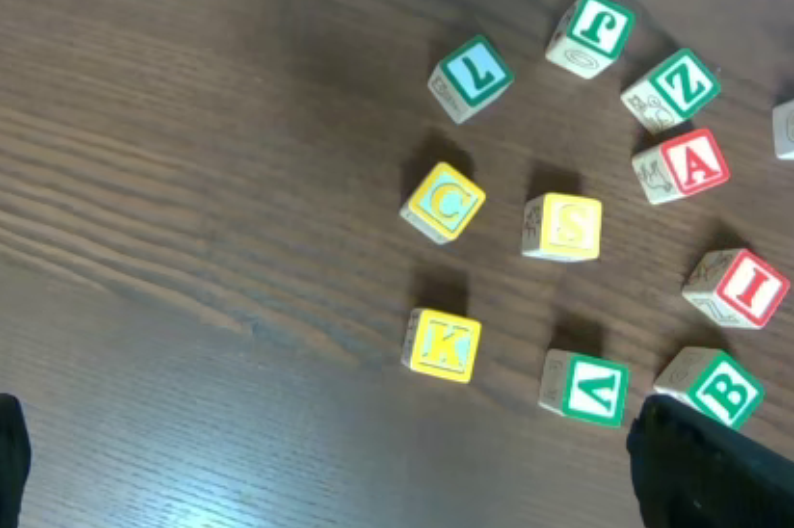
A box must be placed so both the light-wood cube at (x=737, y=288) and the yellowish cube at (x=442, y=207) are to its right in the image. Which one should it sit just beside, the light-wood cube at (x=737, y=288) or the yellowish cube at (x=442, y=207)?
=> the yellowish cube
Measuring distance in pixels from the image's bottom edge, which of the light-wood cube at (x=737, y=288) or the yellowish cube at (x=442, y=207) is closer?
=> the light-wood cube
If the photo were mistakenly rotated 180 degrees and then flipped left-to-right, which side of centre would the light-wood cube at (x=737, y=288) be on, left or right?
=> right
